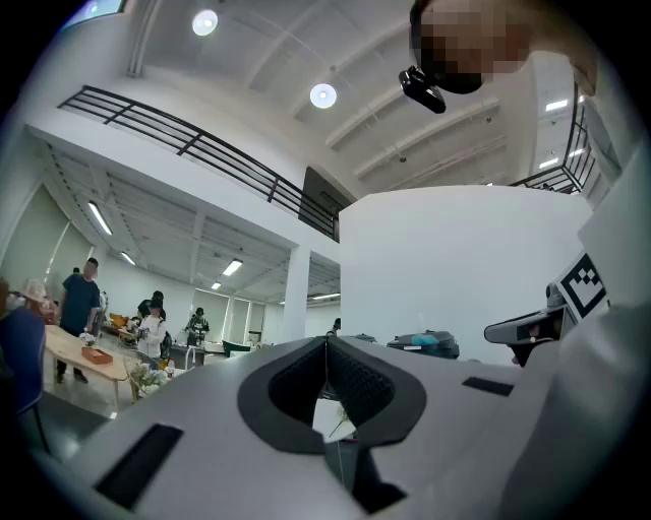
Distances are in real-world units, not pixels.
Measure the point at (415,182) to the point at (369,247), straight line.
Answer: The segment joining the point at (415,182) and the point at (369,247) has a length of 4.45 m.
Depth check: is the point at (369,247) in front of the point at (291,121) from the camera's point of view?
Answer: Yep.
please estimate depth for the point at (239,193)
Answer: The depth of the point at (239,193) is 1.79 m.
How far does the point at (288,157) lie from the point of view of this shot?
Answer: From where the picture was taken, the point at (288,157) is about 3.17 m away.
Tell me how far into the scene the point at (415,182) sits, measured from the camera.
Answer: In camera coordinates, the point at (415,182) has a depth of 4.90 m.
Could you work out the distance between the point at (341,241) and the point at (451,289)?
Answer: The direct distance between the point at (341,241) and the point at (451,289) works out to 2.14 m.
